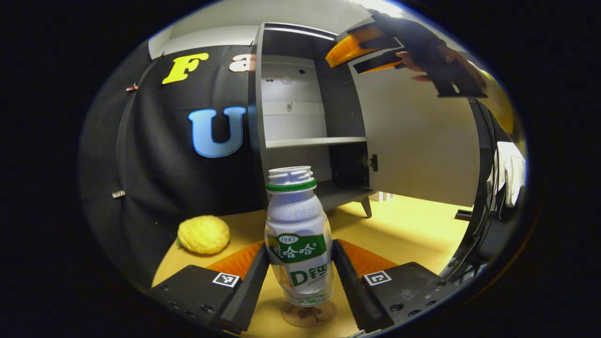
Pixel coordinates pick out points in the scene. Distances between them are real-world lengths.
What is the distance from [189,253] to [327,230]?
505mm

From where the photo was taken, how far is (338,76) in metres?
0.534

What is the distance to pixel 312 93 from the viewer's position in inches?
26.98

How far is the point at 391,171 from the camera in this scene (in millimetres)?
415

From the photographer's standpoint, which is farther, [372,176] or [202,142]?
[202,142]

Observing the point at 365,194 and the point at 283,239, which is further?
the point at 365,194

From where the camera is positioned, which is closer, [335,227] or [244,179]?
[335,227]

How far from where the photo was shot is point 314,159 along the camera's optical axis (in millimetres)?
712

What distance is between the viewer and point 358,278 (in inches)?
2.55

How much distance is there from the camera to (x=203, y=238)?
32.8cm

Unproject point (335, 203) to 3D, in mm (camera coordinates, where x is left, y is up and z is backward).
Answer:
(-110, -113, -441)

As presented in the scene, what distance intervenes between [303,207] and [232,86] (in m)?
0.910

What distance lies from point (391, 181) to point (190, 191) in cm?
88.7

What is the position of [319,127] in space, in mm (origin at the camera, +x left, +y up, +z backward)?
(-102, 241, -713)

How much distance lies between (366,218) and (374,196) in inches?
8.06

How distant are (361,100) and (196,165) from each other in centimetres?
80.8

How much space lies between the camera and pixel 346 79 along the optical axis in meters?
0.496

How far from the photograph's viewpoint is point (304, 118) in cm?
68.0

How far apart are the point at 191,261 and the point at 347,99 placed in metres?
0.873

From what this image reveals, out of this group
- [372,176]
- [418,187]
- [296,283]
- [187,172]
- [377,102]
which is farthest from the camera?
[187,172]

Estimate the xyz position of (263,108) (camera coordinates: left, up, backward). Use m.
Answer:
(0.158, 0.314, -0.606)

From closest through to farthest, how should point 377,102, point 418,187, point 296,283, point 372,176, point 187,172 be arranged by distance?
point 296,283 → point 418,187 → point 377,102 → point 372,176 → point 187,172

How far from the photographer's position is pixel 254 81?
1.038ft
